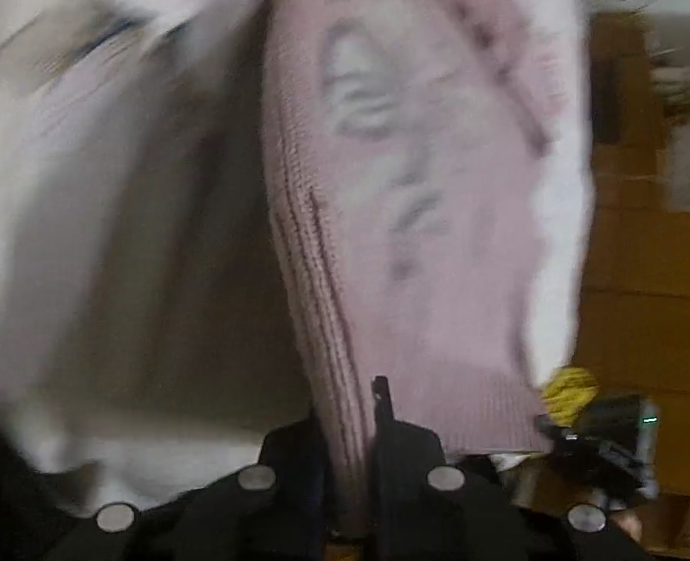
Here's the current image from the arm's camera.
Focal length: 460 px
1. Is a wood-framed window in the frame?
No.
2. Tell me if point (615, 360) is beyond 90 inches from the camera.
No.
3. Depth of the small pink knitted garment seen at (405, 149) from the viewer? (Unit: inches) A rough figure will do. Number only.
10
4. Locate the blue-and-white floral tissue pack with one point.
Not in this picture.
